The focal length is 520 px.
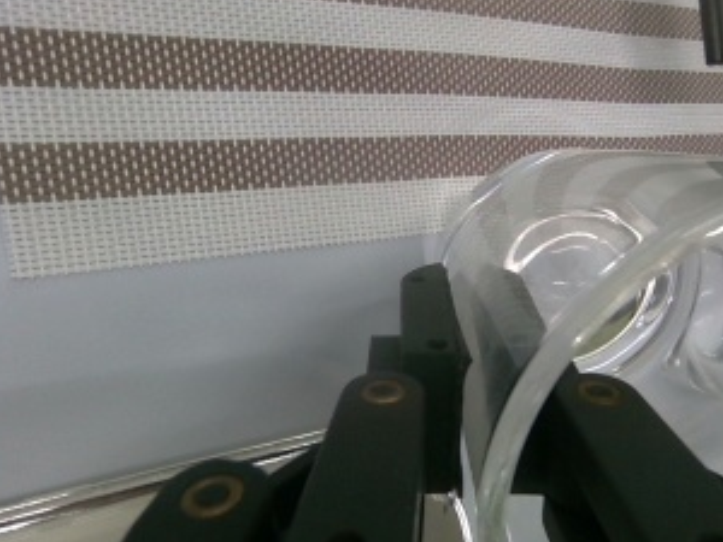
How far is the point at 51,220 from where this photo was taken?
0.109 m

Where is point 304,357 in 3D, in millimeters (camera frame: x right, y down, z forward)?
(-13, 21, 126)

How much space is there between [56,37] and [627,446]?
4.95 inches

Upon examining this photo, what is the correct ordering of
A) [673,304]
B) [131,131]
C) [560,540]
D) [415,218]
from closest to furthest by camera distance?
[560,540] < [131,131] < [415,218] < [673,304]

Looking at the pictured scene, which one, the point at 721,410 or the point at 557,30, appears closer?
the point at 557,30

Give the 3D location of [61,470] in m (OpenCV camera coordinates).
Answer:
(-0.060, 0.040, 0.109)

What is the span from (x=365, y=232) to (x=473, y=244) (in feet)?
0.091

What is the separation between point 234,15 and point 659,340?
16.1cm

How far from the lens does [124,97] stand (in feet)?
0.376

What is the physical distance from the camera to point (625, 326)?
0.169 metres

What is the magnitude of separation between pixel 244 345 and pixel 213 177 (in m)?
0.039

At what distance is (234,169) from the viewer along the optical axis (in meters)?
0.122

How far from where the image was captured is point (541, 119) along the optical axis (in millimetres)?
152

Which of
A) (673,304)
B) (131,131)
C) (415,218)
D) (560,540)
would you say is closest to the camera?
(560,540)

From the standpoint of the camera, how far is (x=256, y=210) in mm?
123

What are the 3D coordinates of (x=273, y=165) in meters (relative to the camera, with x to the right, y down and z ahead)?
(-0.020, -0.025, 0.125)

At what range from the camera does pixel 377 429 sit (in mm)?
65

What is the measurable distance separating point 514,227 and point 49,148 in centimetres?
10.9

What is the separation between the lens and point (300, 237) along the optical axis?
0.126 metres

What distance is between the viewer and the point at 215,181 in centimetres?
12.0

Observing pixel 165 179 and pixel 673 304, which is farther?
pixel 673 304

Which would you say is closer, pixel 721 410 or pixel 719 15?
pixel 719 15
